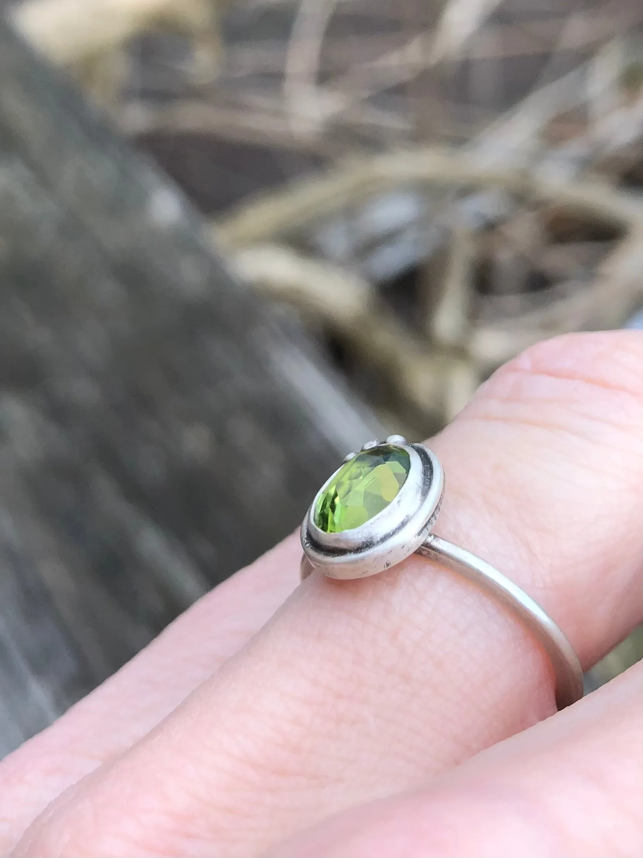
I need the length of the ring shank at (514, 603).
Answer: 18 millimeters
